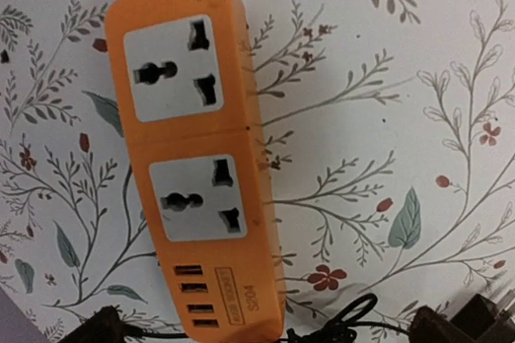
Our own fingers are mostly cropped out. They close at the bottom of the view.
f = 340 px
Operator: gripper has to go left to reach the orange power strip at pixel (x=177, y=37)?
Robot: yes
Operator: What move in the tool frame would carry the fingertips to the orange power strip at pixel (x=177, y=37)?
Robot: 31 millimetres left, 79 millimetres up, 53 millimetres forward
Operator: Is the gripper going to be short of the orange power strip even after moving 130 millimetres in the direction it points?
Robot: no
